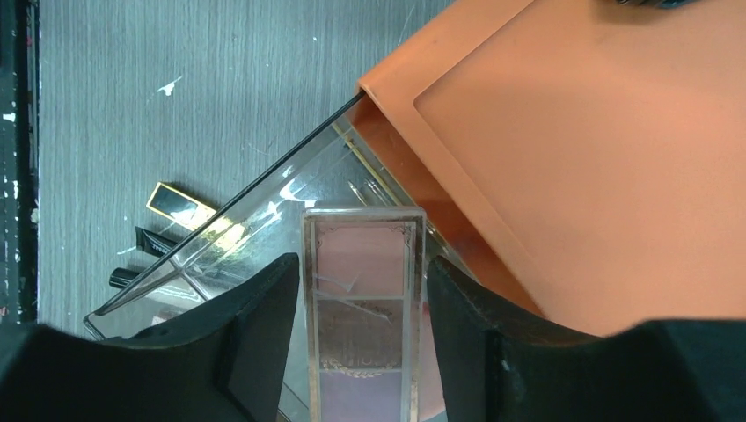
In this image, how far are the gripper's fingertips from the black tube at <151, 242>?
Answer:
Around 22.8 centimeters.
